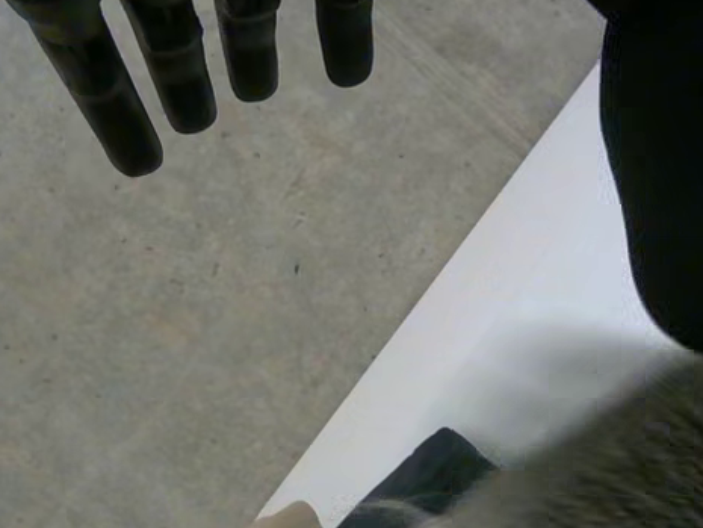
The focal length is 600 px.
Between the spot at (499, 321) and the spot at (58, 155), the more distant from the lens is the spot at (58, 155).
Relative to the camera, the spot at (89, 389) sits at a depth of 47.2 cm.
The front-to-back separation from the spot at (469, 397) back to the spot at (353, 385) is 20.7 cm.
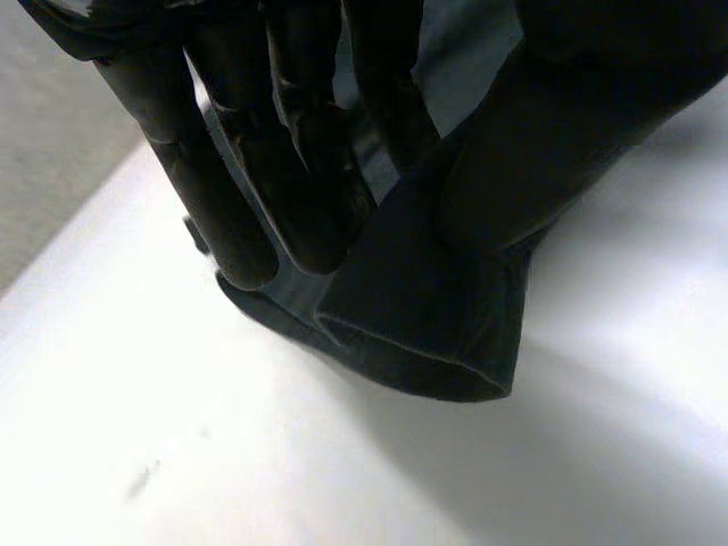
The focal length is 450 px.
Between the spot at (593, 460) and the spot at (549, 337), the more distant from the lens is the spot at (549, 337).
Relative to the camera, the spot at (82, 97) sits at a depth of 65.7 cm.
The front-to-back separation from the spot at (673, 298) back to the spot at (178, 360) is 14.1 cm.
